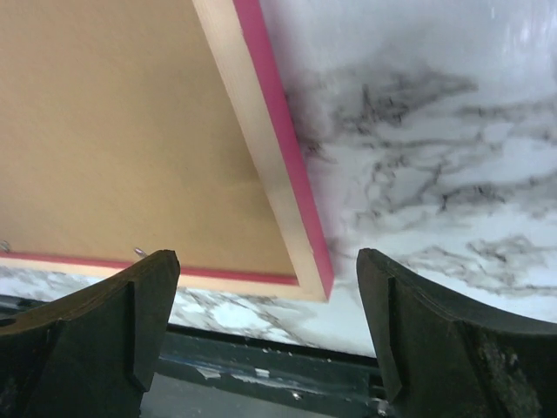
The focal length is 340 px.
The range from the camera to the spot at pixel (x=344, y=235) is 18.7 centimeters.
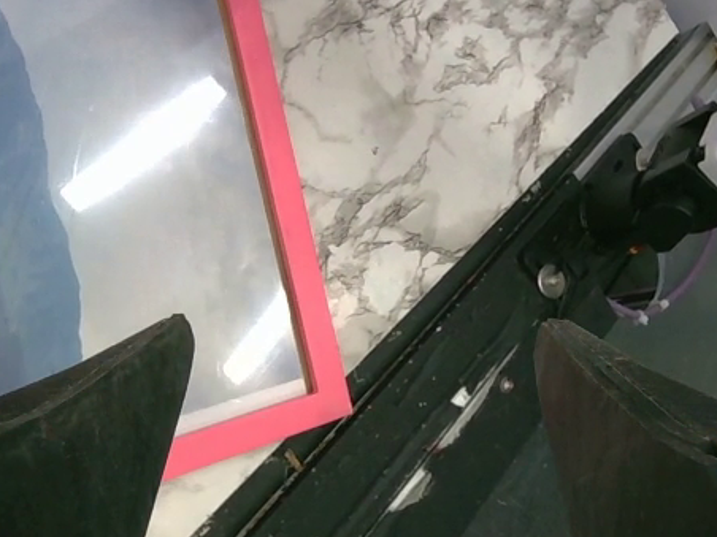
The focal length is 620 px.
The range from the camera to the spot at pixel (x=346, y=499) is 42.1 centimeters.
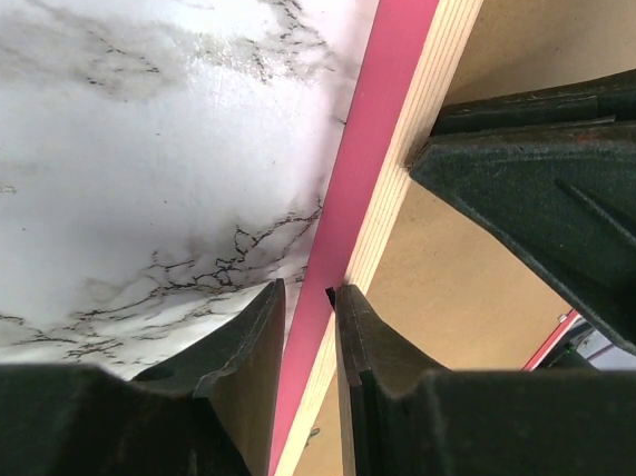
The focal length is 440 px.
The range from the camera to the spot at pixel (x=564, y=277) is 11.6 centimeters.
